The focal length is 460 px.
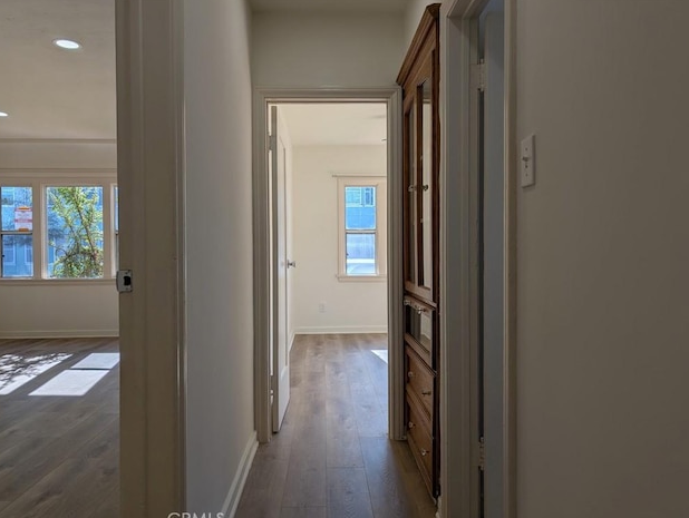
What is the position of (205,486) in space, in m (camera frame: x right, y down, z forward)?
(-0.46, 0.75, 1.53)

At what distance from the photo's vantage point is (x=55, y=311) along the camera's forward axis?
589 cm

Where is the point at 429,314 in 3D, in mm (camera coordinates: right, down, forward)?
(381, 249, 2071)

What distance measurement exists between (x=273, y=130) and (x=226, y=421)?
5.84 ft

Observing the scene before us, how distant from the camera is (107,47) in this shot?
316 cm

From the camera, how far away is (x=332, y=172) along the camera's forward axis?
20.4 ft

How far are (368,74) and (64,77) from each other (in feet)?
8.54

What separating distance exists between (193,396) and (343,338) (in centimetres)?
455

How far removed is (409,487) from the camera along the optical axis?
216 centimetres

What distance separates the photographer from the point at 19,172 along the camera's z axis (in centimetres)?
584

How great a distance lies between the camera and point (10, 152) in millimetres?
5816

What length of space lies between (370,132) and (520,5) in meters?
4.47

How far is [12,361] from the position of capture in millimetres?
4628

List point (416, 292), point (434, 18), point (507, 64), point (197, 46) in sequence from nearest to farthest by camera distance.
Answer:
1. point (507, 64)
2. point (197, 46)
3. point (434, 18)
4. point (416, 292)

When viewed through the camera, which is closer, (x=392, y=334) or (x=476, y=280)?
(x=476, y=280)

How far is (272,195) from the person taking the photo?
112 inches

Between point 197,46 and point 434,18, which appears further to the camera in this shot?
point 434,18

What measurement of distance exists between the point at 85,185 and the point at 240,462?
5012 millimetres

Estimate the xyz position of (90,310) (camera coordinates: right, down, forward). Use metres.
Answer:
(-3.22, 0.65, 5.90)

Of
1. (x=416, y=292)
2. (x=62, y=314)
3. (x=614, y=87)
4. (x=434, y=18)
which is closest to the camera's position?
(x=614, y=87)

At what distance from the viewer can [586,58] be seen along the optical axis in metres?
0.84

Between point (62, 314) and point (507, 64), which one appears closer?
point (507, 64)

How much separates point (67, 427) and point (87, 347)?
2677 mm
